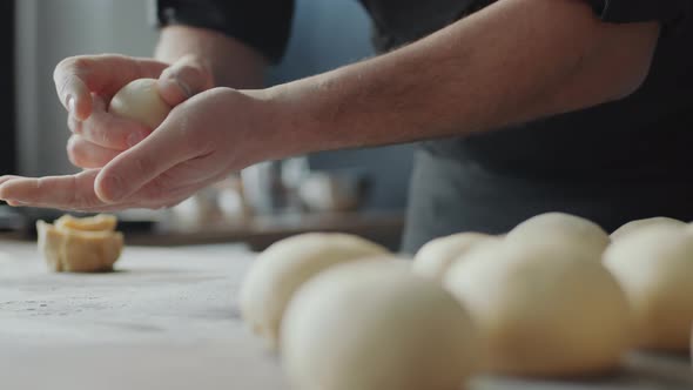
I'm curious how long the raw dough ball at 544,310 is. A rough figure will do. Answer: 8 cm
